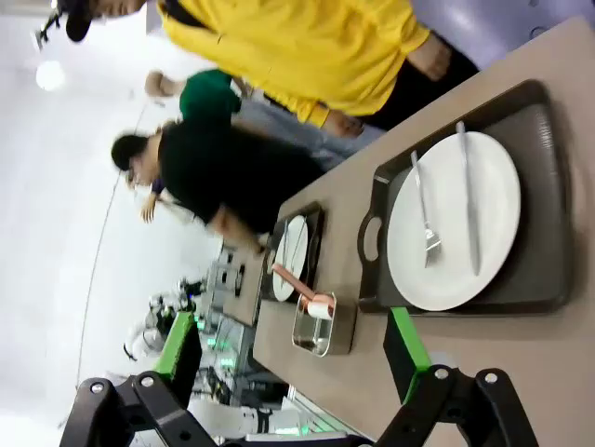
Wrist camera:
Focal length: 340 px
how far away is point 503,354 from the camera in this shot
Measure in m.
0.319 m.

I'm trying to tell which is farther from the camera, point 370,398 or point 282,231.
Point 282,231.

How much farther into the scene does point 17,211 lie than point 265,37, in m?
2.986 m.

